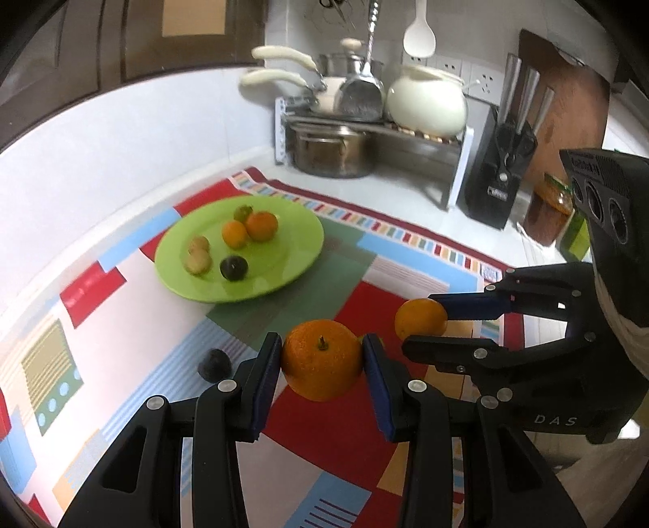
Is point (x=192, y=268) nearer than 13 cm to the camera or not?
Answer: Nope
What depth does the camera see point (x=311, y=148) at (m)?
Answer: 0.459 m
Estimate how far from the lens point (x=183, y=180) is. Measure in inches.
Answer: 14.5 in
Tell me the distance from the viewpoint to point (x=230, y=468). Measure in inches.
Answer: 1.7 in
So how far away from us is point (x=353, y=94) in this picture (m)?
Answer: 0.375 m
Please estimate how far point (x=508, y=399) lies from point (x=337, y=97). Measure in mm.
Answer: 504 mm
